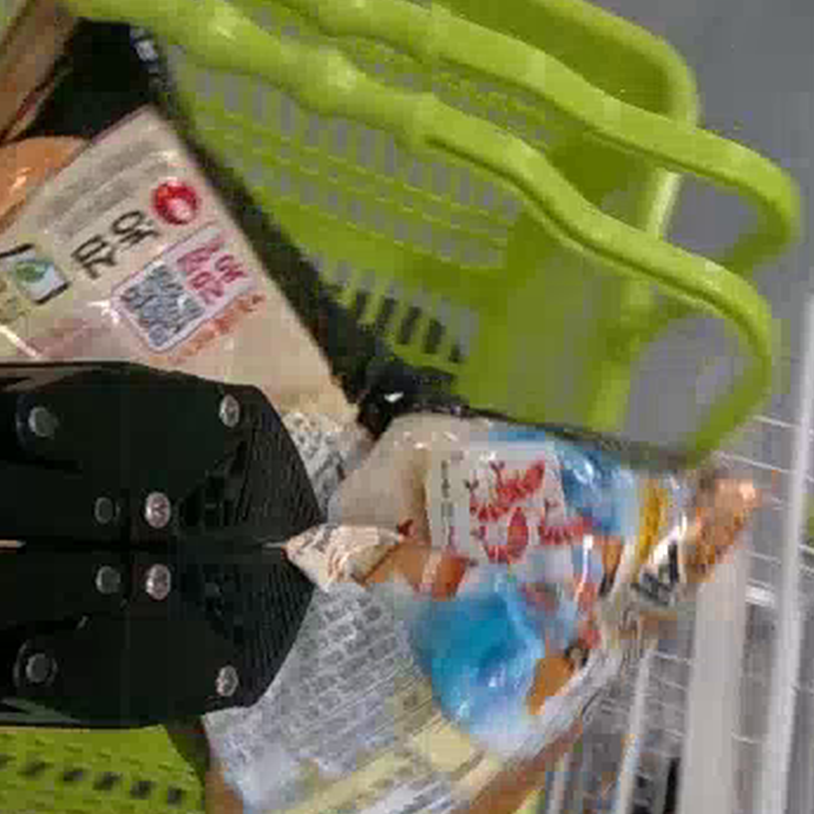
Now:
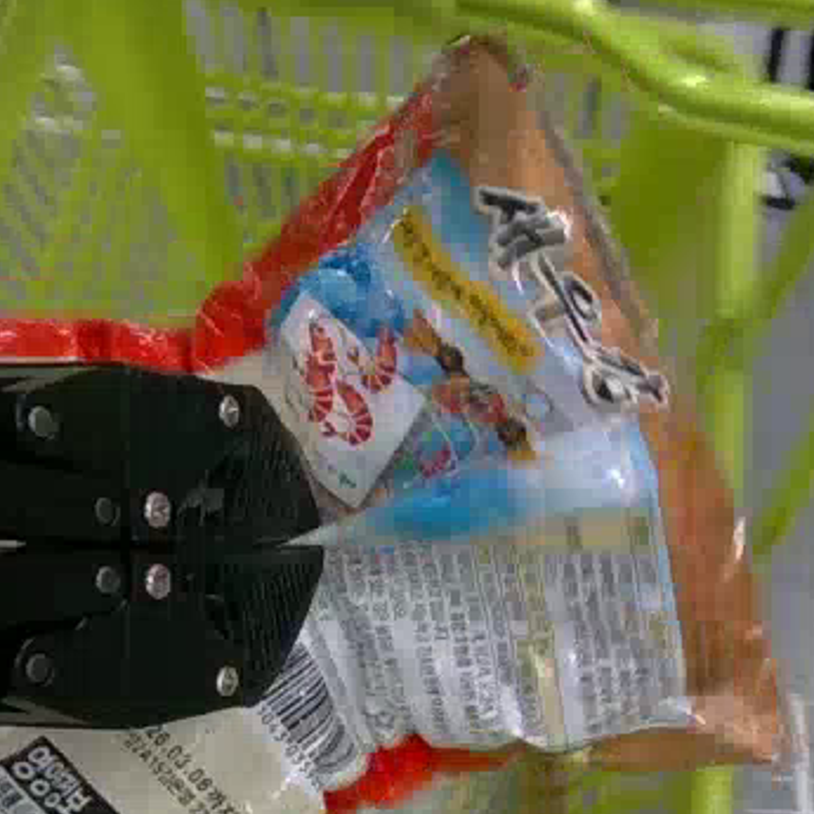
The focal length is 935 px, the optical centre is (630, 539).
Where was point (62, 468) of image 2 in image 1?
on the gripper
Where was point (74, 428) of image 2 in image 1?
on the gripper
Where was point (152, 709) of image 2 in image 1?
on the gripper
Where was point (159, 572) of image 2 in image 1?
on the gripper
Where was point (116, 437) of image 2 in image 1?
on the gripper
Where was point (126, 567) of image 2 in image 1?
on the gripper
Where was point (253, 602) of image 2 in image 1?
on the gripper
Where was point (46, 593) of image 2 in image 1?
on the gripper
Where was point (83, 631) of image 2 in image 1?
on the gripper
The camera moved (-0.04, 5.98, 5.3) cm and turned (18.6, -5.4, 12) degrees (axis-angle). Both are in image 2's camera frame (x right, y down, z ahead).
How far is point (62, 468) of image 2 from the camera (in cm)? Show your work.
Match in image 1: it moves with the camera, so can't triangulate
Depth by eye ≈ 11.4 cm
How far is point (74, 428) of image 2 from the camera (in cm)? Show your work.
Match in image 1: it moves with the camera, so can't triangulate
Depth by eye ≈ 11.5 cm
